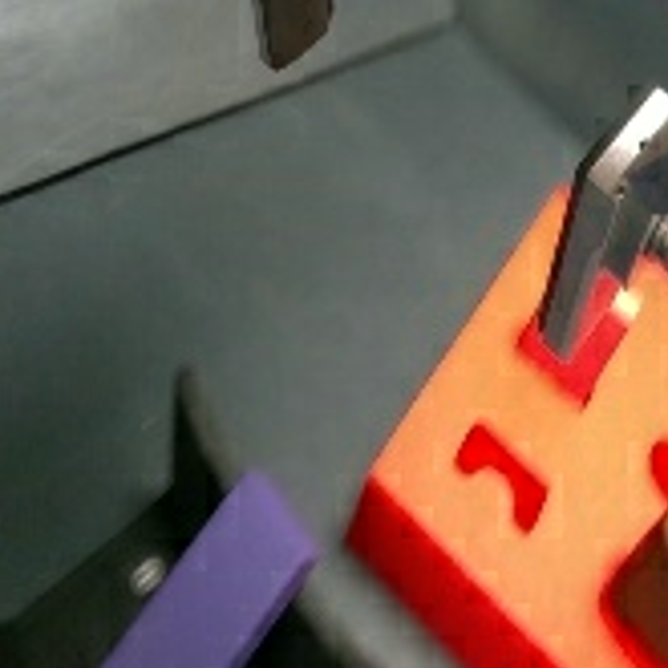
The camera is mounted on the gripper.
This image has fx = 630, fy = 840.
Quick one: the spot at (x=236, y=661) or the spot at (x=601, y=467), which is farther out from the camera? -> Measured from the camera, the farther of the spot at (x=601, y=467) and the spot at (x=236, y=661) is the spot at (x=601, y=467).
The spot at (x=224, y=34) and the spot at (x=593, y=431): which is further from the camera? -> Ranking the spot at (x=224, y=34) and the spot at (x=593, y=431) by depth, the farther comes out as the spot at (x=224, y=34).
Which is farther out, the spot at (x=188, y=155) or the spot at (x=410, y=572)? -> Checking the spot at (x=188, y=155) against the spot at (x=410, y=572), the farther from the camera turns out to be the spot at (x=188, y=155).
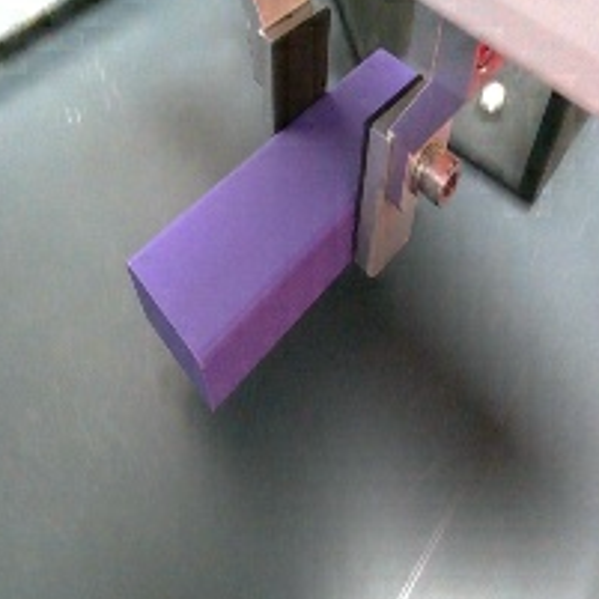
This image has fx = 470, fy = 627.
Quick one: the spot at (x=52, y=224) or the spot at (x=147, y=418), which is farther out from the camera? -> Measured from the camera, the farther of the spot at (x=147, y=418) and the spot at (x=52, y=224) is the spot at (x=52, y=224).
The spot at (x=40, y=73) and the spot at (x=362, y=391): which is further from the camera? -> Ranking the spot at (x=40, y=73) and the spot at (x=362, y=391) by depth, the farther comes out as the spot at (x=40, y=73).
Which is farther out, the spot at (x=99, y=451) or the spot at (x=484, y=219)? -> Checking the spot at (x=99, y=451) against the spot at (x=484, y=219), the farther from the camera turns out to be the spot at (x=484, y=219).
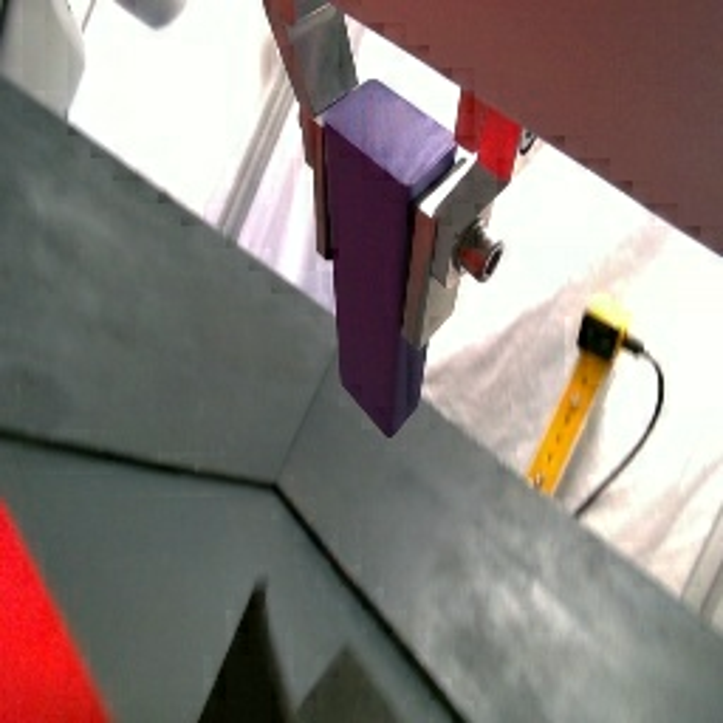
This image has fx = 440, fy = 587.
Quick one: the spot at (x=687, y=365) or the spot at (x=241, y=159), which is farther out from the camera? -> Measured from the camera, the farther of the spot at (x=241, y=159) and the spot at (x=687, y=365) is the spot at (x=241, y=159).
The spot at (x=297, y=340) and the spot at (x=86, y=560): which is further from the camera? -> Ranking the spot at (x=297, y=340) and the spot at (x=86, y=560) by depth, the farther comes out as the spot at (x=297, y=340).
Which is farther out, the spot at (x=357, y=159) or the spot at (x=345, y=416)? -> Checking the spot at (x=357, y=159) against the spot at (x=345, y=416), the farther from the camera turns out to be the spot at (x=345, y=416).
